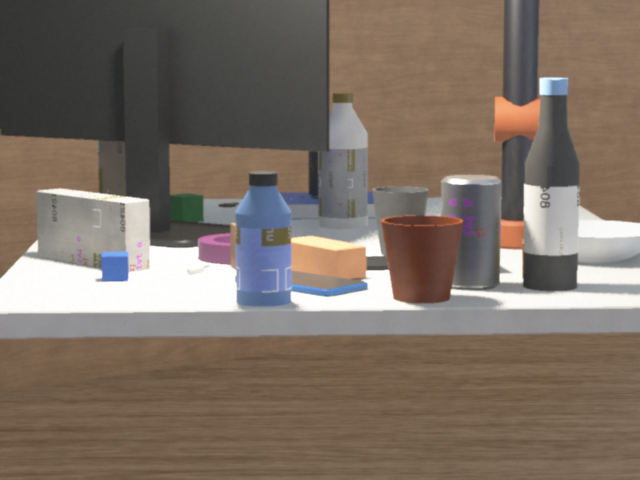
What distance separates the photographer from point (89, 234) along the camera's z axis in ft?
6.50

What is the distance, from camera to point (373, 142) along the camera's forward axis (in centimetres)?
557.7

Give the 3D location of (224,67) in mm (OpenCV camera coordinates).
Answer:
(-124, -225, 2151)

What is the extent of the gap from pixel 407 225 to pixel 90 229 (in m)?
0.45

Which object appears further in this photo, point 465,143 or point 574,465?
point 465,143

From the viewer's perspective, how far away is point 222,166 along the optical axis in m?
5.25

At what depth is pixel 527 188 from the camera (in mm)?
1815

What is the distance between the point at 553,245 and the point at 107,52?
74.8cm

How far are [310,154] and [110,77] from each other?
367 mm

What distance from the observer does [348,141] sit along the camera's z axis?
2.30 metres

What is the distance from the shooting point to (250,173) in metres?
1.72

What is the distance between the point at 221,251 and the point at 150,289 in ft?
0.60

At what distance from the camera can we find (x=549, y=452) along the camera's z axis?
4.23m

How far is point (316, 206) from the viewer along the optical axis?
242.5 centimetres

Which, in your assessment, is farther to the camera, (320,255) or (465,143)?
(465,143)

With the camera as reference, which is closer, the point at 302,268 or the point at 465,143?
the point at 302,268

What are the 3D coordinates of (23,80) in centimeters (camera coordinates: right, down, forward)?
(-41.8, -22.5, 232.7)

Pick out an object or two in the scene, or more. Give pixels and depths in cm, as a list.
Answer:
- cup [421,256]: 172.3 cm
- block [329,257]: 187.6 cm
